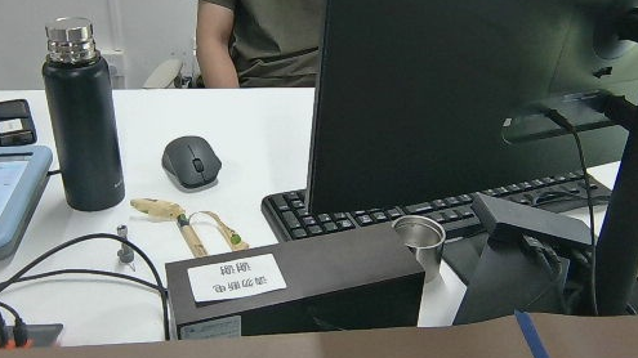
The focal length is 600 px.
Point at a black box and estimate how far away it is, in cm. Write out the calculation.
Location: (357, 278)
Edge pixels: (169, 289), (423, 273)
Size in the image = sqrt((423 - 169)^2 + (289 - 273)^2) = 255 px
Real size ≈ 22.8 cm
Depth = focal length * real size / size in the image = 600 * 22.8 / 255 = 53.6 cm
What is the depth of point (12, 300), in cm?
59.0
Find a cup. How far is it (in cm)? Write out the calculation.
Location: (420, 233)
Edge pixels: (410, 215), (438, 263)
Size in the image = sqrt((438 - 410)^2 + (263 - 215)^2) = 56 px
Real size ≈ 5.9 cm
Depth = focal length * real size / size in the image = 600 * 5.9 / 56 = 63.2 cm
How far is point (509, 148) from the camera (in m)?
0.535
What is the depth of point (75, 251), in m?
0.659
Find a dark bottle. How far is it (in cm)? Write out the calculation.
Location: (76, 75)
Edge pixels: (65, 18), (99, 209)
Size in the image = sqrt((99 - 65)^2 + (209 - 18)^2) = 194 px
Real size ≈ 22.8 cm
Depth = focal length * real size / size in the image = 600 * 22.8 / 194 = 70.5 cm
